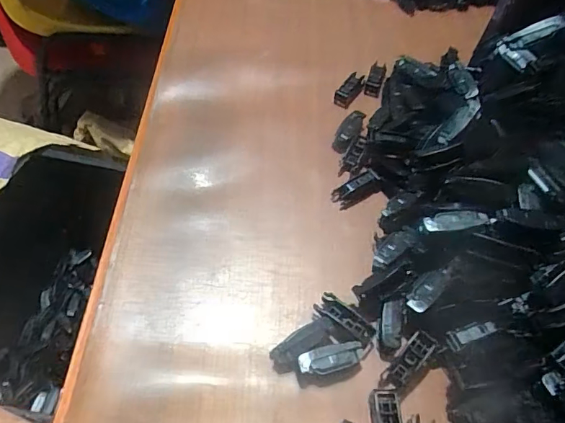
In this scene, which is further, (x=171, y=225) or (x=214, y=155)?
(x=214, y=155)

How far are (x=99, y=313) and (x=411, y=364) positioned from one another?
0.23 meters

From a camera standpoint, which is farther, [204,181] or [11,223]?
[11,223]

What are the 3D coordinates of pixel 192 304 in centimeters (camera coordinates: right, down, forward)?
(-6.9, 7.2, 35.3)

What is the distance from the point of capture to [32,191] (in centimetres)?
85.8

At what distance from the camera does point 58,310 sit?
0.92 metres

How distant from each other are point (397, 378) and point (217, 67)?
0.39 m

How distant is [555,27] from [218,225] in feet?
1.21

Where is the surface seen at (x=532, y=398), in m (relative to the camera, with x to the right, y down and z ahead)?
(0.162, 0.121, 0.292)

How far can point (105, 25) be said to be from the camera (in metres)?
0.86

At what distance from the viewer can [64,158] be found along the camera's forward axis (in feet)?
2.66

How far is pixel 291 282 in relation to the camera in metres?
0.37

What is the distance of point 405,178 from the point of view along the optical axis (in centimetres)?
42.2

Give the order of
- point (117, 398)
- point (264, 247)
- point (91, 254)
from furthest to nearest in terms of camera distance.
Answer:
point (91, 254), point (264, 247), point (117, 398)

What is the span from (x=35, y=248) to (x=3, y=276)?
105 millimetres

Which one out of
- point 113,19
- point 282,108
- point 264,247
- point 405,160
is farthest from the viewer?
point 113,19

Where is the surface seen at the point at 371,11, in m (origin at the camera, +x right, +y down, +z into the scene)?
(0.132, -0.296, 0.663)

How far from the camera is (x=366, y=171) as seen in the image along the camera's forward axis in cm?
43.2

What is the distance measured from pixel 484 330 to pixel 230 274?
19.6 cm

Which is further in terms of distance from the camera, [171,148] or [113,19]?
[113,19]

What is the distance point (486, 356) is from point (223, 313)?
190 mm

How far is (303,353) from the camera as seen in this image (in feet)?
1.05

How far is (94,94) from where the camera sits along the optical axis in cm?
100.9
